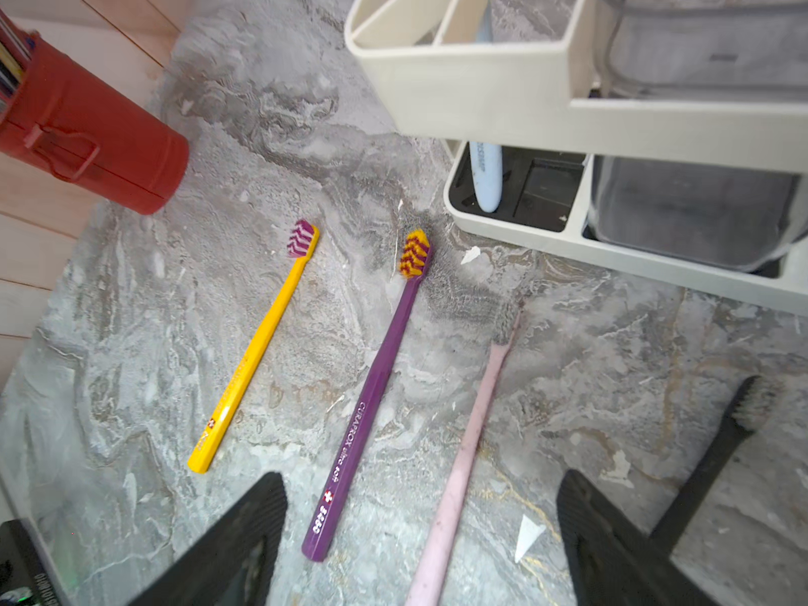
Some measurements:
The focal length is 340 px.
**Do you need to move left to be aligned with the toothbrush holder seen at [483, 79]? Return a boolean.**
false

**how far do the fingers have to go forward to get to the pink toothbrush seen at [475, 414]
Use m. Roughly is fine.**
Roughly 0.07 metres ahead of the tips.

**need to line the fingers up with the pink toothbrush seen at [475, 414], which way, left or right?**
Should be right.

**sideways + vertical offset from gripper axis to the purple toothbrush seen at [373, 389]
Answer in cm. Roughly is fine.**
To line the gripper up with the purple toothbrush seen at [373, 389] in its own frame, it should move 3 centimetres to the left and 4 centimetres down.

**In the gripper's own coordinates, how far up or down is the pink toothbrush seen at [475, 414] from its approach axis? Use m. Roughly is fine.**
In the gripper's own frame, the vertical correction needed to align with the pink toothbrush seen at [475, 414] is 0.04 metres down.

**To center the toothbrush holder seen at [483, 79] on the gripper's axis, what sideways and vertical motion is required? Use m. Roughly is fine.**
Shift 0.02 metres to the right and 0.10 metres up.

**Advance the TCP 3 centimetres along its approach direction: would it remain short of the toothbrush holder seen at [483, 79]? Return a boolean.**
true

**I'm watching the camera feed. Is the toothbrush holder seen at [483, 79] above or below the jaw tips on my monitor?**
The toothbrush holder seen at [483, 79] appears above the jaw tips in the camera image.

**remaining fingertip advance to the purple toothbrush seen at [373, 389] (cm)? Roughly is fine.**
9 centimetres ahead.

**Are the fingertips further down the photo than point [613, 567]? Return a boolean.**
False.

